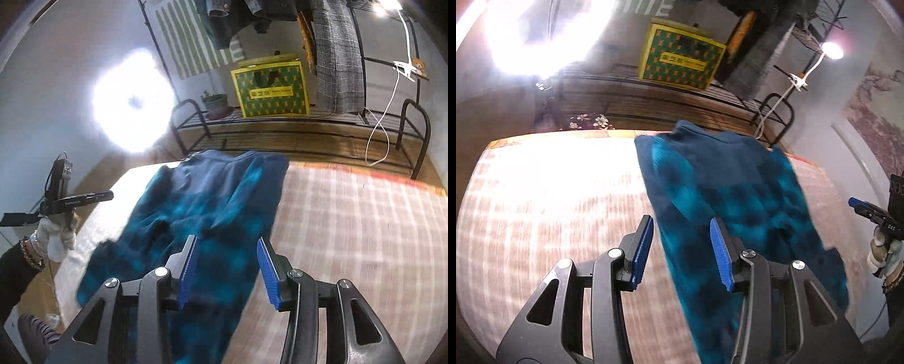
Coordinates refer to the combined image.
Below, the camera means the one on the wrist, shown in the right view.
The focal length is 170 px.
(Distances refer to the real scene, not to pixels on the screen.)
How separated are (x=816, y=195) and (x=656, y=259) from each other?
504 millimetres

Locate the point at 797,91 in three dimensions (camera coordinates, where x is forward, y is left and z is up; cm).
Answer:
(119.0, -108.3, 81.6)

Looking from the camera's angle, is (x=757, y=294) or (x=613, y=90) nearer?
(x=757, y=294)

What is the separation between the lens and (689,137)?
0.305 m

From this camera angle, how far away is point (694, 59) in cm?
61.7

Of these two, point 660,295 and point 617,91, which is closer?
point 660,295

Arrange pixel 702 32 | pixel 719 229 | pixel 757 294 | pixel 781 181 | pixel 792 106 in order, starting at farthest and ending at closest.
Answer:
pixel 792 106
pixel 702 32
pixel 781 181
pixel 719 229
pixel 757 294

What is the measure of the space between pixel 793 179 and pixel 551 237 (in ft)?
1.464

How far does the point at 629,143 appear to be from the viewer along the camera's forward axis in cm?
26.9

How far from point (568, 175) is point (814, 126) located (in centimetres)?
158.7

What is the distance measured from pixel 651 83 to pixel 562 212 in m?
0.687

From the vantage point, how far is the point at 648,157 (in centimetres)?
24.7

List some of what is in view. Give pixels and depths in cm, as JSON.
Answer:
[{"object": "checked bed cover", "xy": [554, 210], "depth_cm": 16.4}]

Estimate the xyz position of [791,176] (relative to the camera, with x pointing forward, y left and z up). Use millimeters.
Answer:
(338, -251, 5)

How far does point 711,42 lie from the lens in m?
0.565

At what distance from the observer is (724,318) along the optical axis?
0.470 feet

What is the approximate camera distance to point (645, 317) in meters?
0.130

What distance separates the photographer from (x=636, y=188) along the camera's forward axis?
0.736 feet
